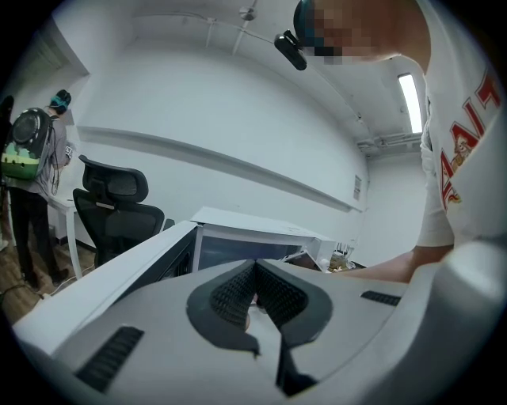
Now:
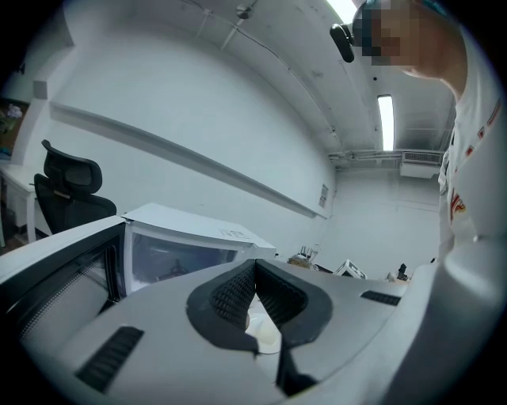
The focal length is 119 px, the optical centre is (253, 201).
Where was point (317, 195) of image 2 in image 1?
[351, 188]
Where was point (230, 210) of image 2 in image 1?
[266, 209]
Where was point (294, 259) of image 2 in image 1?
[332, 256]
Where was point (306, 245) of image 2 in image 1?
[342, 241]
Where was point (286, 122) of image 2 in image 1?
[310, 115]
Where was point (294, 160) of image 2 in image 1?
[324, 153]
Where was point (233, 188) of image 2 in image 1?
[267, 187]
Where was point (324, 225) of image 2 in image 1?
[359, 219]
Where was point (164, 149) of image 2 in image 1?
[197, 156]
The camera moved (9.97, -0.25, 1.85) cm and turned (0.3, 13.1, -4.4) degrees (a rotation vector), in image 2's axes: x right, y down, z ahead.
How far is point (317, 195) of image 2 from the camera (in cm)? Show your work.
Same point in image 1: (351, 188)
Lens distortion: too large to triangulate
Estimated depth ≈ 247.5 cm
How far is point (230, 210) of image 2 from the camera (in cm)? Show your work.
Same point in image 1: (266, 209)
Lens distortion: small
Without the rotation = (266, 209) rotated by (-0.3, -13.1, 4.4) degrees = (238, 210)
Shift in x = 238 - 230 = 8 px, too small to triangulate
Estimated depth ≈ 152.5 cm
